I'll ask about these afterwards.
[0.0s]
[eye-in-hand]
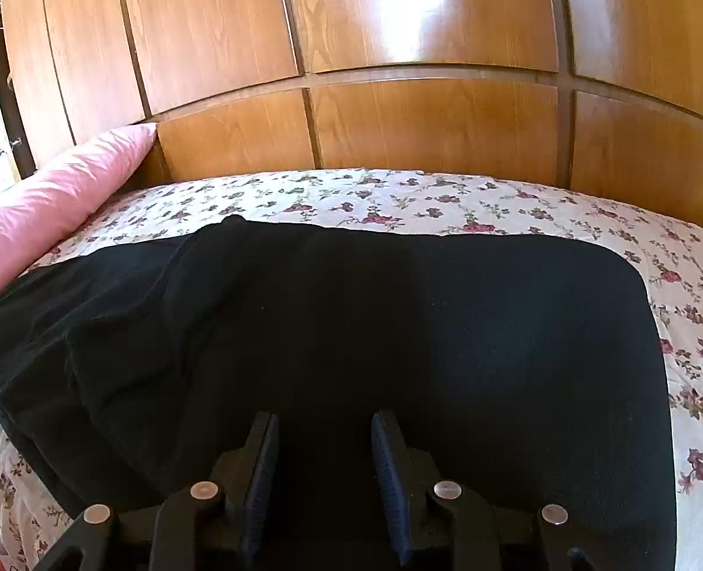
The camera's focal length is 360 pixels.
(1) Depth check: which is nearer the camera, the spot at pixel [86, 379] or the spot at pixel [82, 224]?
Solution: the spot at pixel [86, 379]
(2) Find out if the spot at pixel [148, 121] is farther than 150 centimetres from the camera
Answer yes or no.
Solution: no
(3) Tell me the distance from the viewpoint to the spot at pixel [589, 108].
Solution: 35.6 centimetres
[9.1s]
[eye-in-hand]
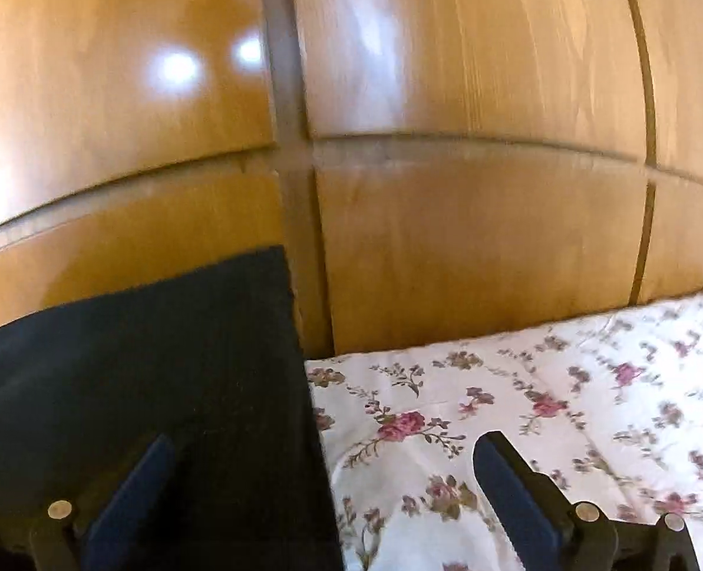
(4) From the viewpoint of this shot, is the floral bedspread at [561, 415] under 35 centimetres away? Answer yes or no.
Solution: yes
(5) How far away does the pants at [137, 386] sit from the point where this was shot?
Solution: 12.0 centimetres
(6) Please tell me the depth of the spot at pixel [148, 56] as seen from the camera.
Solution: 18.8 centimetres
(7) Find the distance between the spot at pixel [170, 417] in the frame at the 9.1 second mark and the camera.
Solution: 10.9 centimetres
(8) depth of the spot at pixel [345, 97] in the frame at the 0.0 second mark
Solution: 48.6 centimetres
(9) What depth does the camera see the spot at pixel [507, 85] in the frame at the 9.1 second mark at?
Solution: 23.7 centimetres
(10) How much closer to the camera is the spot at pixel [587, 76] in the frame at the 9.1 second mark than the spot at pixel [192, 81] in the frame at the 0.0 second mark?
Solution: 30.9 centimetres
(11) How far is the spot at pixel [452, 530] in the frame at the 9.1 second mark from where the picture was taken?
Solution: 12.3 centimetres
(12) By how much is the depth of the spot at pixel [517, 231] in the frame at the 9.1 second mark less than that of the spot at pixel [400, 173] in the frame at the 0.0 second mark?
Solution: 17.4 centimetres
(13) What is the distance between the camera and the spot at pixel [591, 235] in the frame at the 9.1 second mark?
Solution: 29.3 centimetres
